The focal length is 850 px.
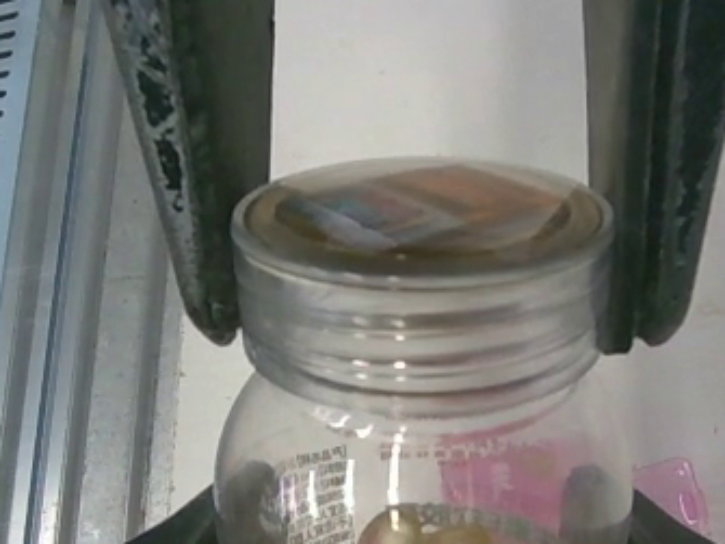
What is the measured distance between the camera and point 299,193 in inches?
3.65

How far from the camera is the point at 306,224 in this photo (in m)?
0.085

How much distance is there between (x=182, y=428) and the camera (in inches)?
12.89

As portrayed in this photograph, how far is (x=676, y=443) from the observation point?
0.270m

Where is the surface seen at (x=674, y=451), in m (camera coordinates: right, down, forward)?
(0.104, 0.060, 0.269)

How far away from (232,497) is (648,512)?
0.055 m

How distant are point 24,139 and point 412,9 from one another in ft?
0.616

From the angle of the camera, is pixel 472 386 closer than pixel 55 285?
Yes

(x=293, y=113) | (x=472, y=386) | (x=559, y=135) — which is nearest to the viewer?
(x=472, y=386)

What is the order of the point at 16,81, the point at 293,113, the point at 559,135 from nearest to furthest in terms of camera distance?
the point at 559,135, the point at 293,113, the point at 16,81

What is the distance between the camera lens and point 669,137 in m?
0.079

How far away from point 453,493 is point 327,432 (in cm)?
1.4

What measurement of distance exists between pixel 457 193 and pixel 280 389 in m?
0.028

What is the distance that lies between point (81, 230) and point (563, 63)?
21.6 cm

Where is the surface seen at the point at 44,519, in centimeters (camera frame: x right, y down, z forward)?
(-12.6, 9.8, 33.4)

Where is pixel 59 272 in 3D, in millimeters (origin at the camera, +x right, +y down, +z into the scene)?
(-130, 1, 376)

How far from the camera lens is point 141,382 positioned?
34.4 cm

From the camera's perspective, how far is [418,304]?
7.6 cm

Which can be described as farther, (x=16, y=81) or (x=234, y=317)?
(x=16, y=81)

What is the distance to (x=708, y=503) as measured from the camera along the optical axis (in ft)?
0.851

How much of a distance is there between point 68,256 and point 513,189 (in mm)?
319

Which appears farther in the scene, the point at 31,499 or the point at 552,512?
the point at 31,499

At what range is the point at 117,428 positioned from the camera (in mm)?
339
